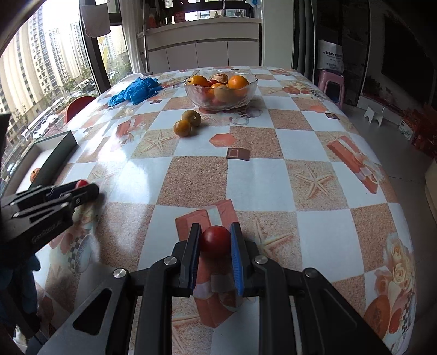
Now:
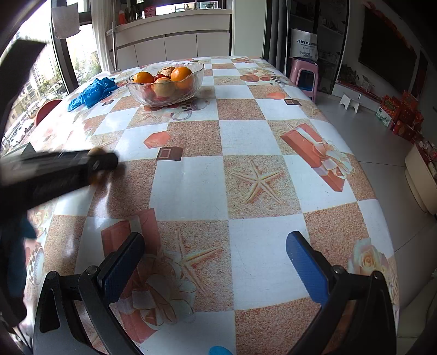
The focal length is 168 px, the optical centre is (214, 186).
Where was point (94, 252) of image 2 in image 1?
[167, 239]
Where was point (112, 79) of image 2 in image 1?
[156, 80]
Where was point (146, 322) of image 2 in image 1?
[224, 305]
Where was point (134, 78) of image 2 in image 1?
[191, 81]
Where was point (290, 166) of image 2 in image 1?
[336, 171]
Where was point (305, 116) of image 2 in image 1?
[344, 130]
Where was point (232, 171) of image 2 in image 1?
[294, 173]
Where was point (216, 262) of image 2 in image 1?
[289, 245]
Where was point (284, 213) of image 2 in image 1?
[336, 209]
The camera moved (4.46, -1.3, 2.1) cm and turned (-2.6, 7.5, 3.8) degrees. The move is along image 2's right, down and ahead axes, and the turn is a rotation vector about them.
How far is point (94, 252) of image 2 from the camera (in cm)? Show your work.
In image 1: (167, 239)
Lens distortion: too large to triangulate
Estimated depth ~ 10.3 cm
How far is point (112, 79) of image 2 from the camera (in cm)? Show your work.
In image 1: (156, 80)
Lens distortion: too large to triangulate
Estimated depth ~ 33.9 cm
